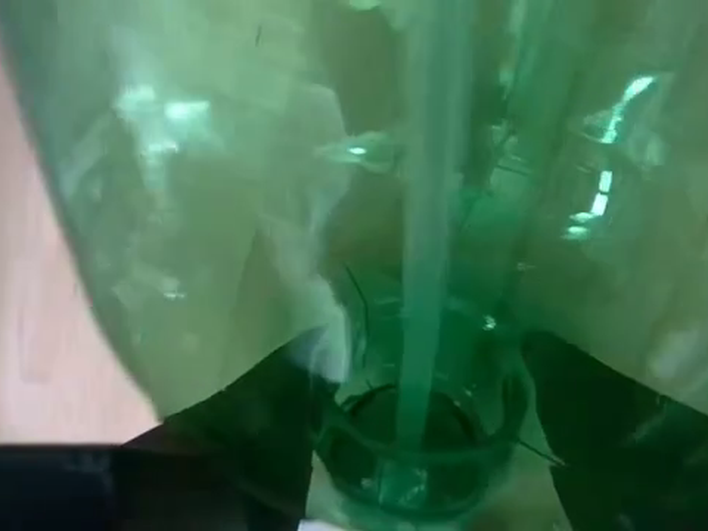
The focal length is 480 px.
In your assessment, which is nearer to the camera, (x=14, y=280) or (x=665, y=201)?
(x=665, y=201)

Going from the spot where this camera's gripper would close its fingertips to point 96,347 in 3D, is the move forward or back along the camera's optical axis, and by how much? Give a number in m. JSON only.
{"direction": "forward", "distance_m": 0.031}

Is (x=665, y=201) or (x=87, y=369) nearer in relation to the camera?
(x=665, y=201)

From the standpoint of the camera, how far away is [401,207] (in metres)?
0.109

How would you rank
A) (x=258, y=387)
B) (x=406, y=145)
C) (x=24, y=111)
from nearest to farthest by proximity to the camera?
(x=258, y=387), (x=406, y=145), (x=24, y=111)

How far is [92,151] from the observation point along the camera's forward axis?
0.129 metres

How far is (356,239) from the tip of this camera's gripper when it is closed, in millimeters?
31

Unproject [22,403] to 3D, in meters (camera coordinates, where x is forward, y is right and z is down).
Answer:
(0.149, -0.101, 0.042)

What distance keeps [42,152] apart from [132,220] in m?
0.030

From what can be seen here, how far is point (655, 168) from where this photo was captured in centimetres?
9.4

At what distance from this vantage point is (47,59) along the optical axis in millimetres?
126

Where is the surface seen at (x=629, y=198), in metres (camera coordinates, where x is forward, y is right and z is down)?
(0.096, 0.058, -0.014)

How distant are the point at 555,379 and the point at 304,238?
0.215ft

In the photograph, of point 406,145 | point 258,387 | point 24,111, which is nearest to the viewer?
point 258,387

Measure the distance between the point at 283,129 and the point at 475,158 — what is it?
4.5 centimetres

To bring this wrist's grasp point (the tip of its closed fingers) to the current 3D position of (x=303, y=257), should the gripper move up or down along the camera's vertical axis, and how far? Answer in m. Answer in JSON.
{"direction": "up", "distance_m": 0.022}

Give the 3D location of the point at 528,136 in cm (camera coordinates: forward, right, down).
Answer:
(9.8, 3.7, -2.7)

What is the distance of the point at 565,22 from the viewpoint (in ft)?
0.294

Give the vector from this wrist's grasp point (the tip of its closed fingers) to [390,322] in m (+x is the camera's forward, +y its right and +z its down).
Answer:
(0.007, -0.007, -0.006)

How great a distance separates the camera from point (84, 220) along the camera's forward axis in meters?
0.135

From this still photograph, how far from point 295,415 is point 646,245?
80 mm

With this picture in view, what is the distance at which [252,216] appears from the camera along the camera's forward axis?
0.122 meters

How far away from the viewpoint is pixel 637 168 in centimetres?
9.4

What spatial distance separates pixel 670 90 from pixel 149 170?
121mm

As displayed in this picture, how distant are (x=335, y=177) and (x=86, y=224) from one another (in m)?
0.074

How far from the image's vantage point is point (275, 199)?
119 millimetres
